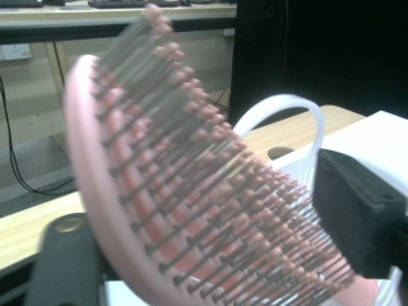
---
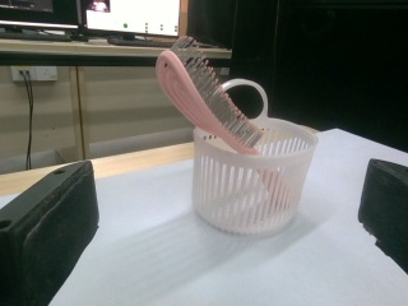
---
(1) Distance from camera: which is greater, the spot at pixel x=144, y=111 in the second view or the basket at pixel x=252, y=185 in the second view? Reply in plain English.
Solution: The spot at pixel x=144, y=111 in the second view, by depth.
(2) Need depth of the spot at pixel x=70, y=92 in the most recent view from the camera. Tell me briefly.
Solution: Close to 1.305 m.
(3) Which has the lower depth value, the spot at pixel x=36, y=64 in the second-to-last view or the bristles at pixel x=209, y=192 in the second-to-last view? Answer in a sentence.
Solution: The nearer one is the bristles at pixel x=209, y=192 in the second-to-last view.
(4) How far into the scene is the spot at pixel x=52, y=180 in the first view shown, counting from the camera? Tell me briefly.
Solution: Roughly 1.355 m from the viewpoint.
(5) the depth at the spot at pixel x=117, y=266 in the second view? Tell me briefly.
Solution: Maybe 0.232 m.
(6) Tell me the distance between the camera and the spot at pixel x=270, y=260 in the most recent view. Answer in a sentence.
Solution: I'd say 0.256 m.
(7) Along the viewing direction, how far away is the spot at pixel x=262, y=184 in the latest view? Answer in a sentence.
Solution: It's 0.252 m away.
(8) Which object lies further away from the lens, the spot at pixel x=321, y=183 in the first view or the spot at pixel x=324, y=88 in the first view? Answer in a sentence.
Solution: The spot at pixel x=324, y=88 in the first view is the farther one.
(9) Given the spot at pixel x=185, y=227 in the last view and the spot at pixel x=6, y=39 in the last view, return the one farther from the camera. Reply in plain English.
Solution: Looks like the spot at pixel x=6, y=39 in the last view.
